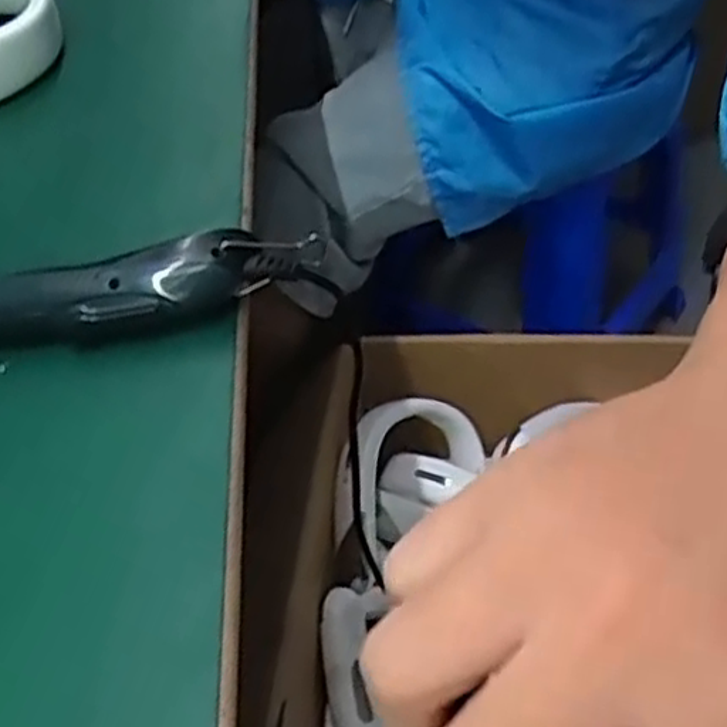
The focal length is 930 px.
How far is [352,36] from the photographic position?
109.0 centimetres

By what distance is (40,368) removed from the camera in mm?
463

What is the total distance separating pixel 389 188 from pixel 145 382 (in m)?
0.560

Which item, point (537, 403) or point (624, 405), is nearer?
point (624, 405)

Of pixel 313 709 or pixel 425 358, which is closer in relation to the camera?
pixel 313 709

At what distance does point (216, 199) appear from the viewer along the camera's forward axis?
92.4cm

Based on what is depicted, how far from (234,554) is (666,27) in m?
0.857

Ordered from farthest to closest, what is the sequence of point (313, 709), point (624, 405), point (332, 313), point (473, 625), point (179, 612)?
1. point (332, 313)
2. point (313, 709)
3. point (179, 612)
4. point (624, 405)
5. point (473, 625)

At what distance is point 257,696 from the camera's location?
0.830 metres

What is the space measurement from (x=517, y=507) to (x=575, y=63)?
0.836m

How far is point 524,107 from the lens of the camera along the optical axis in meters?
0.917

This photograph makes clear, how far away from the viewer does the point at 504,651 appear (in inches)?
7.36

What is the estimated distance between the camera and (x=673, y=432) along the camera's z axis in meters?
0.206

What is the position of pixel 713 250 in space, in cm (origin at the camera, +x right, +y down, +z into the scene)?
(9.9, -3.2, 26.3)

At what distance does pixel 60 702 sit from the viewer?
1.197ft

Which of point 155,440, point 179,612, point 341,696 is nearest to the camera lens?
point 179,612

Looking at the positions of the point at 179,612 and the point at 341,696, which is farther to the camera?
the point at 341,696

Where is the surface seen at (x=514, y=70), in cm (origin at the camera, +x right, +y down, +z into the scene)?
(14.8, -28.7, 89.5)

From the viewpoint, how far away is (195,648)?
370 mm

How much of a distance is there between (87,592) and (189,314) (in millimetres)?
141

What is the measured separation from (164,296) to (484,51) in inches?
21.62

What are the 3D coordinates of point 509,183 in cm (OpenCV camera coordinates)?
(15.3, -18.9, 96.7)

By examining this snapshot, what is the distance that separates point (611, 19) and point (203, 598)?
767 millimetres
